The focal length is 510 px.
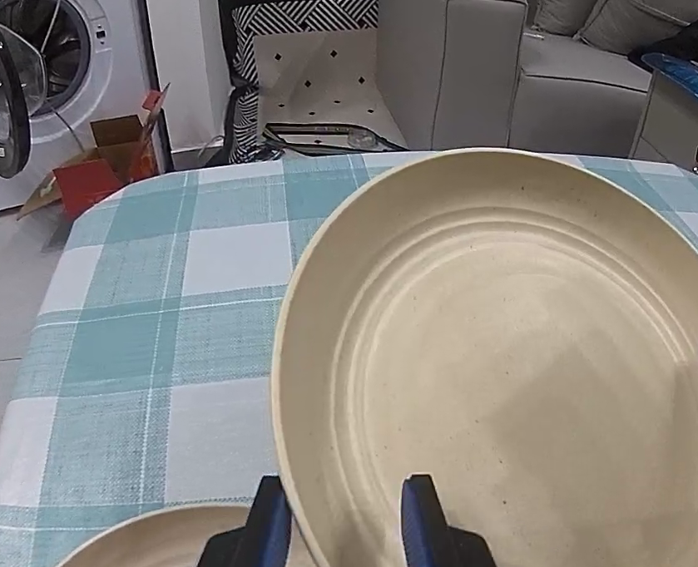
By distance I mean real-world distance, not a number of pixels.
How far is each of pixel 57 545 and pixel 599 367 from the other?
10.01 inches

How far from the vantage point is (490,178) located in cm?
19.3

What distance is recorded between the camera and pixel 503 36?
3.169ft

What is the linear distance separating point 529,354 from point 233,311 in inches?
8.11

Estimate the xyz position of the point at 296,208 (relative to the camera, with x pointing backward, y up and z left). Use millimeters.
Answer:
(-409, 61, 42)

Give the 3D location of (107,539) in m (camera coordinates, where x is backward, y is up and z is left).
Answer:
(-0.178, -0.105, 0.103)

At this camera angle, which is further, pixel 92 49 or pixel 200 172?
pixel 92 49

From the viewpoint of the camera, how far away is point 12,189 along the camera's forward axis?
4.003 ft

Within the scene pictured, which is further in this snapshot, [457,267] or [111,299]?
[111,299]

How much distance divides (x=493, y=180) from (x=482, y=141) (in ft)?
3.41

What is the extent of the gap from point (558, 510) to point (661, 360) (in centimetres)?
7.4

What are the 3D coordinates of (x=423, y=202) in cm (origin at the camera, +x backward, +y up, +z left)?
(-18.5, 3.0, -2.7)

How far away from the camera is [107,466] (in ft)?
0.77

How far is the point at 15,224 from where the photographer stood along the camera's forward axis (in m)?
1.24

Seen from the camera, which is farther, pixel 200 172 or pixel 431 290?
pixel 200 172

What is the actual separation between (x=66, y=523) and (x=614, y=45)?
1660mm

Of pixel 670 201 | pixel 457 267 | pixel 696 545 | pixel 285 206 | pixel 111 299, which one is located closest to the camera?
pixel 696 545

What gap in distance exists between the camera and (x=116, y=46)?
1.07m

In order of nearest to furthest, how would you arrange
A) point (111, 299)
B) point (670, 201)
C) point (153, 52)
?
point (111, 299) < point (670, 201) < point (153, 52)

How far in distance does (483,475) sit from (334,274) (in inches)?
3.03

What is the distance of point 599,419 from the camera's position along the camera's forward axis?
5.87 inches

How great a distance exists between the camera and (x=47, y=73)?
1.04 m

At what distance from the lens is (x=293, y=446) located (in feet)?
0.40
